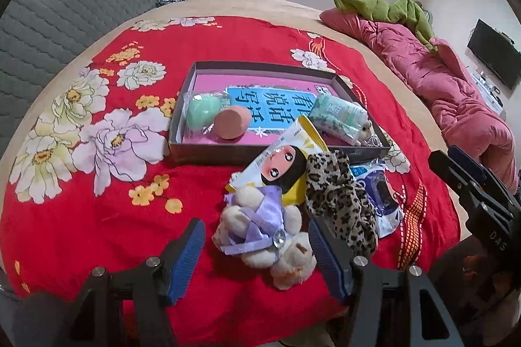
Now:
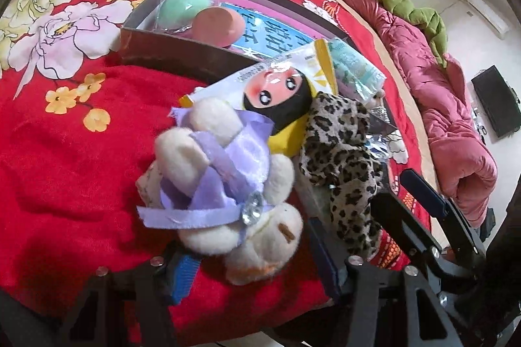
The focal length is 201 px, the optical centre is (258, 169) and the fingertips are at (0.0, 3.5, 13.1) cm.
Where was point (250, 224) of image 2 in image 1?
[280, 247]
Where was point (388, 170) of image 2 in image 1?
[387, 185]
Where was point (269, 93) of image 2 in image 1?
[276, 169]
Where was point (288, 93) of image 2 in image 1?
[289, 164]
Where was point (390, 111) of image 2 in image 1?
[381, 134]
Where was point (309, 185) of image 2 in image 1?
[319, 217]
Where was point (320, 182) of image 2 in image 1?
[324, 214]
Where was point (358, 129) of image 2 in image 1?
[341, 172]
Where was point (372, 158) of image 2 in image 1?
[356, 188]
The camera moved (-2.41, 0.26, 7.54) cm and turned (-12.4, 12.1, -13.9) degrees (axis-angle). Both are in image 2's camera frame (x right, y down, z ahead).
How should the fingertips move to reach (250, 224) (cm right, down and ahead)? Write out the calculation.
In image 1: (280, 247)
Lens distortion: small
Without the rotation = (280, 247) rotated by (12.4, -12.1, 13.9) degrees = (224, 199)
Parallax in x = 224 − 250 = -26 px
Pixels from centre = 224 − 258 = -34 px
Depth = (focal length × move right − pixels from centre × move ahead) ÷ parallax = (201 × (-2.41) − (-34) × 7.54) ÷ (-26) = (-484.41 − (-256.36)) ÷ (-26) = -228.05 ÷ (-26) = 8.8 cm
Right of the camera = (x − centre x) × depth ÷ focal length = (250 − 258) × 8.8 ÷ 201 = -0.4 cm
Down from the camera = (y − centre y) × depth ÷ focal length = (224 − 169) × 8.8 ÷ 201 = 2.4 cm
Offset = (right, down, depth) − fingertips = (-0.4, 2.4, 8.8) − (0.0, 3.5, 13.1) = (-0.4, -1.1, -4.3) cm
Is that point where the fingertips would close? no
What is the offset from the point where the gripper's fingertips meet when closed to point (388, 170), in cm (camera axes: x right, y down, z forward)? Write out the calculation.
In image 1: (387, 185)
Lens distortion: large, but it has little effect on this depth
Without the rotation = (387, 185) rotated by (12.4, -12.1, 13.9) degrees = (331, 165)
Parallax in x = 331 − 388 = -57 px
Pixels from centre = 331 − 258 = 73 px
Depth = (focal length × move right − pixels from centre × move ahead) ÷ parallax = (201 × (-2.41) − 73 × 7.54) ÷ (-57) = (-484.41 − 550.42) ÷ (-57) = -1034.83 ÷ (-57) = 18.2 cm
Right of the camera ≈ 13.9 cm
Down from the camera ≈ 0.1 cm
Offset = (right, down, depth) − fingertips = (13.9, 0.1, 18.2) − (0.0, 3.5, 13.1) = (13.9, -3.4, 5.1) cm
Is that point where the fingertips would close? no
